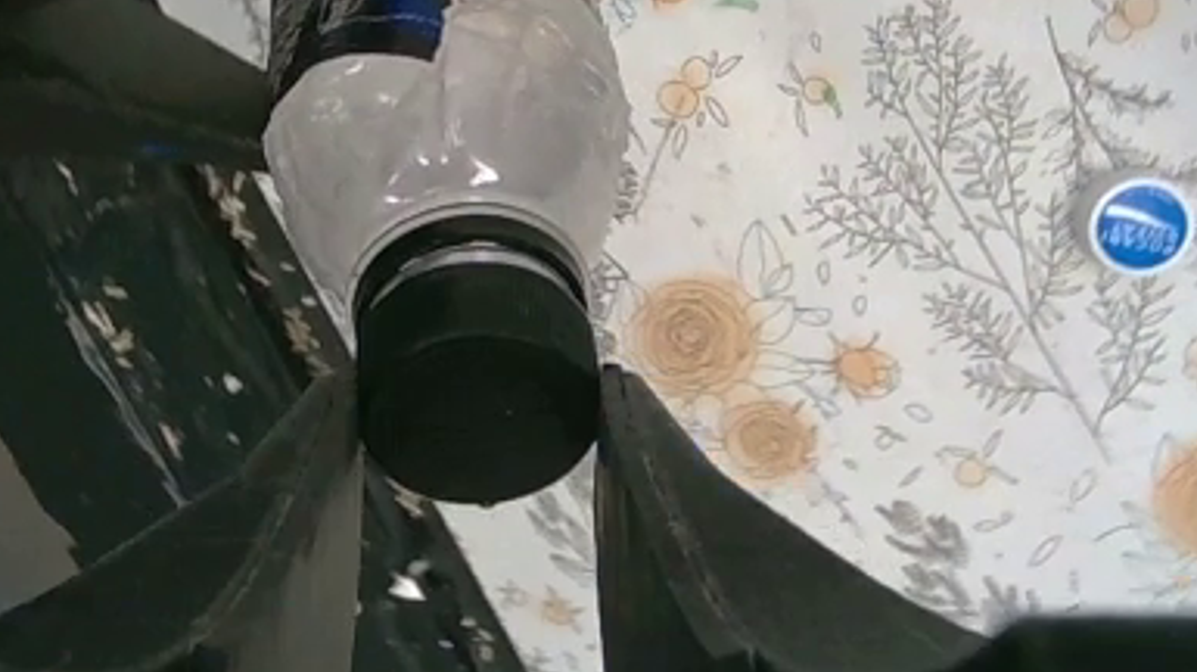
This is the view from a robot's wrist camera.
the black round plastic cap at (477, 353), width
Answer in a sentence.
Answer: The black round plastic cap at (477, 353) measures 1.1 inches across.
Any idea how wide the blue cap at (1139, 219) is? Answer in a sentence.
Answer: To fit around the blue cap at (1139, 219), the fingers should spread 1.1 inches.
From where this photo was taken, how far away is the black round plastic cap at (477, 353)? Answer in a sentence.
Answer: The depth of the black round plastic cap at (477, 353) is 5.3 inches.
